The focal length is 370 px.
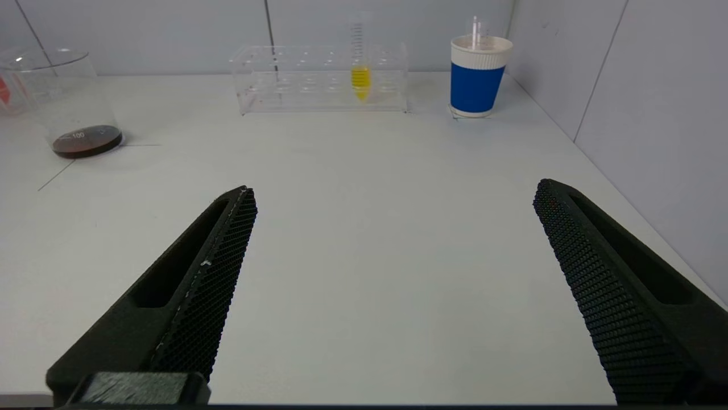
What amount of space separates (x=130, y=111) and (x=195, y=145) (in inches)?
6.62

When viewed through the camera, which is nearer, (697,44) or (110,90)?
(697,44)

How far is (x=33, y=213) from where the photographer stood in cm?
34.7

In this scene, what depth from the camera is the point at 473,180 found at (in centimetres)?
38.4

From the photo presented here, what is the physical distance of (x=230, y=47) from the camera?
2.092ft

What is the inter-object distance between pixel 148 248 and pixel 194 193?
0.079 m

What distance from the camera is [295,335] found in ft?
0.794

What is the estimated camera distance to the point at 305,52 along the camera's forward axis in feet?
2.109

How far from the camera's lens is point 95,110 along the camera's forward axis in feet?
1.375

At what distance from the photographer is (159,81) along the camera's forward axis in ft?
2.076

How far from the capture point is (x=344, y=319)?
251 millimetres

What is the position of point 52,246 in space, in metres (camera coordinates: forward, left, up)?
(0.310, 0.266, -0.031)

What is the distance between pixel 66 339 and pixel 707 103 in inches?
18.69

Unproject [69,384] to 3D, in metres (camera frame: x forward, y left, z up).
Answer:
(0.062, 0.050, -0.029)

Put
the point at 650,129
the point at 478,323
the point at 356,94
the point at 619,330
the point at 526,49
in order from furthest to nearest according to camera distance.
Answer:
the point at 526,49 > the point at 356,94 > the point at 650,129 > the point at 478,323 > the point at 619,330

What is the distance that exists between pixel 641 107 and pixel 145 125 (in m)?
0.572

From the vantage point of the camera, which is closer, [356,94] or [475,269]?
[475,269]

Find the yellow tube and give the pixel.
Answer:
[360, 73]
